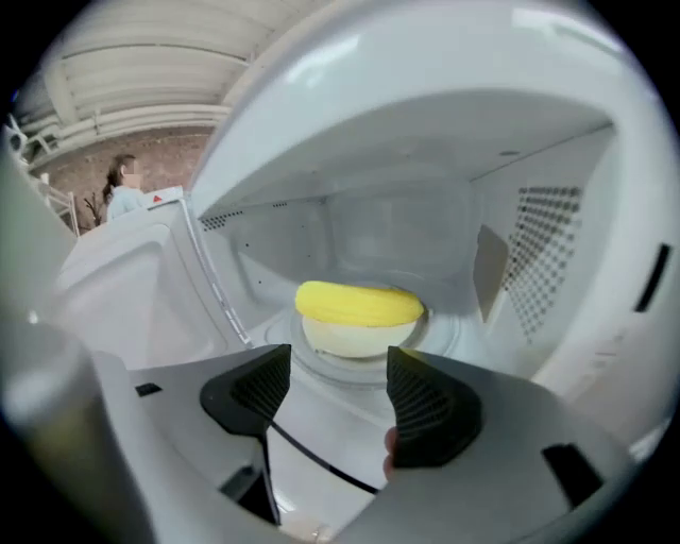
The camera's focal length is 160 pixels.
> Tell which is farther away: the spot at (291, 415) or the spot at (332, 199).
The spot at (332, 199), by depth.
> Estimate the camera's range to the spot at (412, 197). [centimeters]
The camera is 27.1cm from the spot at (412, 197).
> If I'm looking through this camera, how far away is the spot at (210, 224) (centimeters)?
Its depth is about 15.9cm.
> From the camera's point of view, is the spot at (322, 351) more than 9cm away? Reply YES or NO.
YES
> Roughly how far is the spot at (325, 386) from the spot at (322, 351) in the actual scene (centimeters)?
Straight line: 3.9cm.
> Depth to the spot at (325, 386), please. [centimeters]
Around 14.7cm.
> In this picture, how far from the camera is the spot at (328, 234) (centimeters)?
That's 40.7cm.
